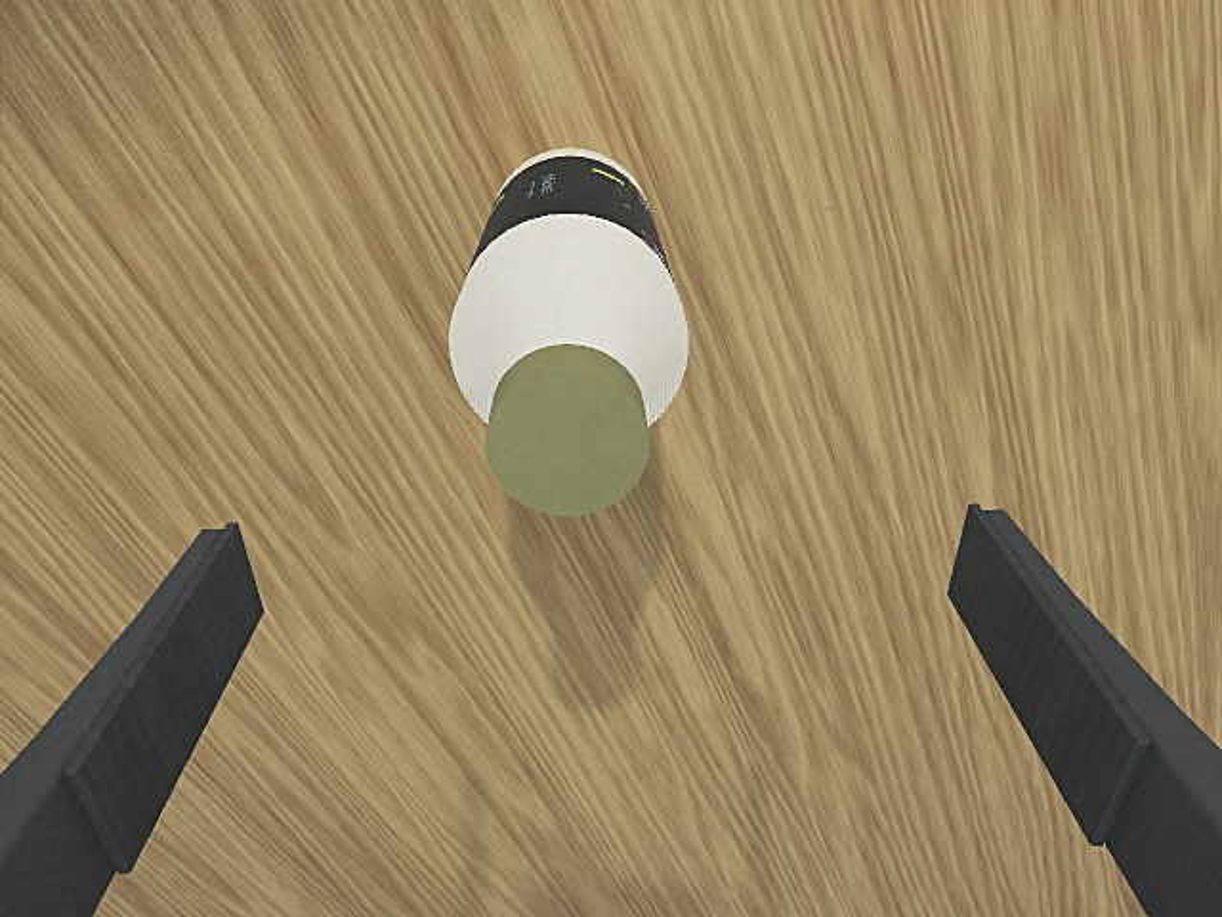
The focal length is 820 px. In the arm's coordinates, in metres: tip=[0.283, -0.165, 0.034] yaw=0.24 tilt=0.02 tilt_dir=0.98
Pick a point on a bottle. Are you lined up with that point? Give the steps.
Bottle: pixel (568, 323)
Spot straight below the gripper: (599, 431)
Offset right in the picture ~ -0.005 m
Offset up in the picture ~ 0.013 m
Picture right, in the arm's axes = (cos(yaw), sin(yaw)) = (cos(0.24), sin(0.24)) = (0.971, 0.238)
Picture up, in the arm's axes = (-sin(yaw), cos(yaw)) = (-0.238, 0.971)
Move = offset right * picture right + offset up * picture up = -0.005 * (0.971, 0.238) + 0.013 * (-0.238, 0.971) = (-0.008, 0.011) m
Goal = tip + move = (0.283, -0.165) + (-0.008, 0.011) = (0.275, -0.154) m
Distance to move = sqrt((-0.008)**2 + 0.011**2) = 0.014 m
Lined up (within 0.02 m)? 0.014 < 0.02, so yes
